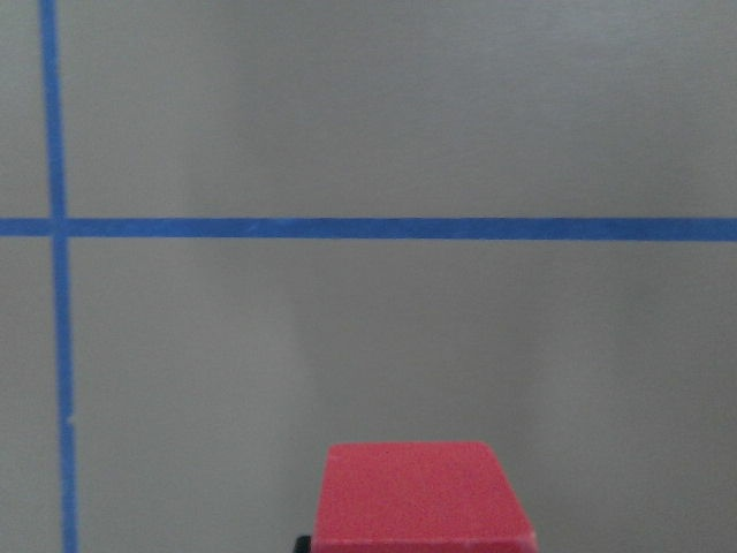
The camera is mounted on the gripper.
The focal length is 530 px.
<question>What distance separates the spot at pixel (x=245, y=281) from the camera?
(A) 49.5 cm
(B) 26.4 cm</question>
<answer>(B) 26.4 cm</answer>
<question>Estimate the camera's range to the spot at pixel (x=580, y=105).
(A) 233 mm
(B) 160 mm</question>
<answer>(A) 233 mm</answer>
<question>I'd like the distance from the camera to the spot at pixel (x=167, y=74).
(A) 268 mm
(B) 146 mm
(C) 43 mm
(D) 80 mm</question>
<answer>(A) 268 mm</answer>
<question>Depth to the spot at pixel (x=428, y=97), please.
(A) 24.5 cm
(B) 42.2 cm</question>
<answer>(A) 24.5 cm</answer>
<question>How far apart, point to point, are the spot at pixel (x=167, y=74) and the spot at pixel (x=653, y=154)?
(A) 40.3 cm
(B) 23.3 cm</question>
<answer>(B) 23.3 cm</answer>
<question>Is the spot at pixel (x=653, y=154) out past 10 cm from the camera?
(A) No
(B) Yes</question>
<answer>(B) Yes</answer>
